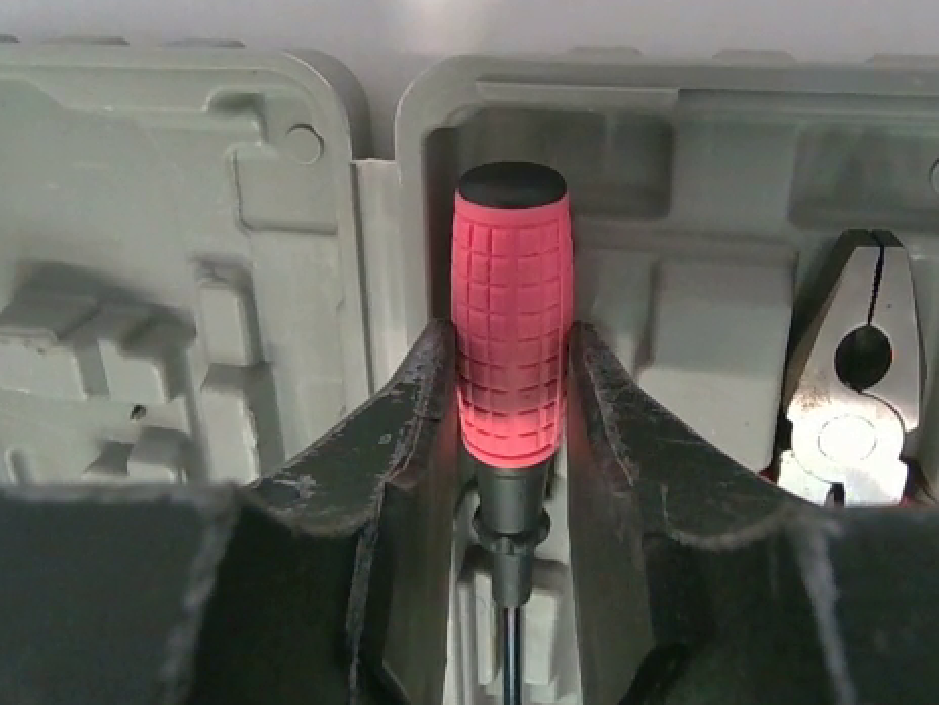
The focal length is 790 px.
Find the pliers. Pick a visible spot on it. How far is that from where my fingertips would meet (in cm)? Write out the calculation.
Where the fingertips would meet: pixel (514, 338), depth ≈ 14.9 cm
Pliers: pixel (861, 381), depth ≈ 14.4 cm
Forward = object depth - fingertip depth = 14.4 - 14.9 = -0.5 cm
Right of the fingertips ≈ 6.4 cm
Down from the fingertips ≈ 0.8 cm
Distance = √(forward² + right² + down²) = √((-0.5)² + 6.4² + 0.8²) = 6.5 cm
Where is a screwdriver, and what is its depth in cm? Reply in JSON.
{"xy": [513, 294], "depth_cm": 13.4}
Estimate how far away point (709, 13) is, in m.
0.143
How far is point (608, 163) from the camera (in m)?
0.148
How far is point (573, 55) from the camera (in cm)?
13.9
